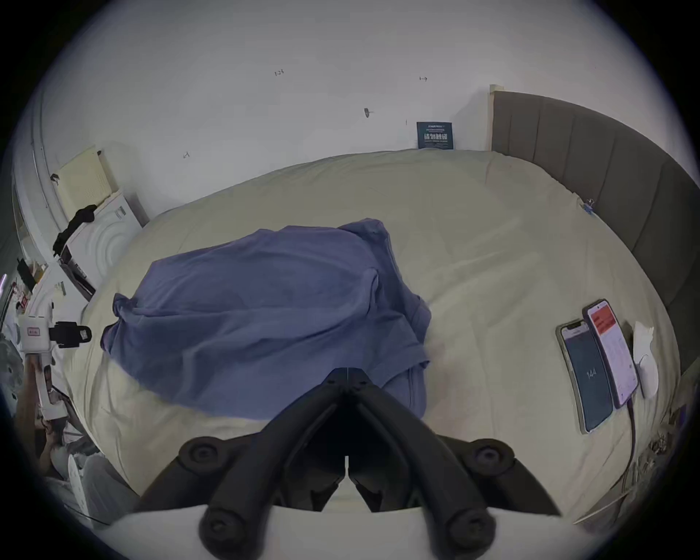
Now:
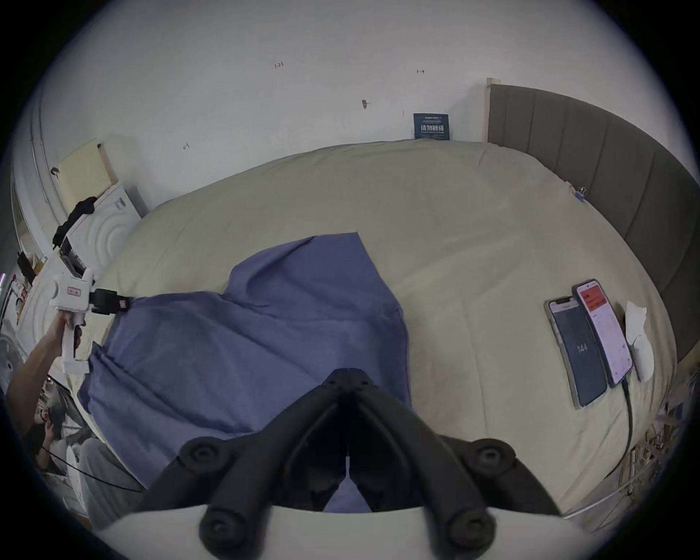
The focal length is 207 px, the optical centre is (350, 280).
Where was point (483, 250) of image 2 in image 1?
[494, 273]
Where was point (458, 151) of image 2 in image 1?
[463, 162]
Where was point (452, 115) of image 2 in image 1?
[455, 123]
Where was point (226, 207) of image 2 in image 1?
[226, 221]
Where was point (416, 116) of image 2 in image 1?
[419, 124]
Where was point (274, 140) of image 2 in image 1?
[275, 150]
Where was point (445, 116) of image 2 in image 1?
[449, 124]
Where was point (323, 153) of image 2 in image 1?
[325, 164]
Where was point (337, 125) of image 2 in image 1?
[339, 135]
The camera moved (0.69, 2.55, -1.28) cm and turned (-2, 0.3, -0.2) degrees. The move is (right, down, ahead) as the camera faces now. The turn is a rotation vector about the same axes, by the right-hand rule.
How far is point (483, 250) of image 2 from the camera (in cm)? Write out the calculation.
Same point in image 1: (494, 273)
Lens distortion: too large to triangulate
Depth ≈ 24.9 cm
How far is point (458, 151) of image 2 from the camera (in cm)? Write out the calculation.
Same point in image 1: (463, 162)
Lens distortion: too large to triangulate
Depth ≈ 53.9 cm
